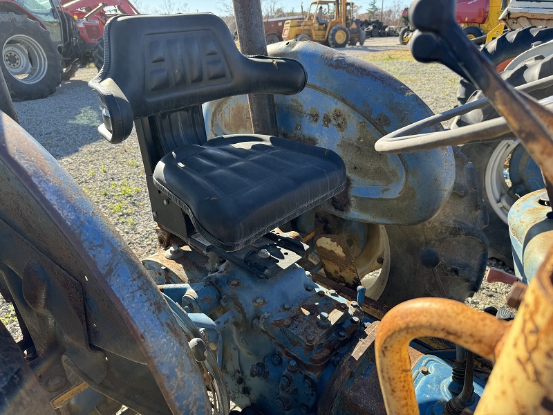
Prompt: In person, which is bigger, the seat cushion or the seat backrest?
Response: the seat backrest

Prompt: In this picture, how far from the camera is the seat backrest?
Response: 5.7 feet

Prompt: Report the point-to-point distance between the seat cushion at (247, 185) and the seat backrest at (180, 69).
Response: 1.3 feet

